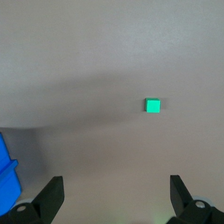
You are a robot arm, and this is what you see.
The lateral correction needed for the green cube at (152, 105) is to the right.
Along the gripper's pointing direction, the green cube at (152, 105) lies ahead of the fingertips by 34 centimetres.
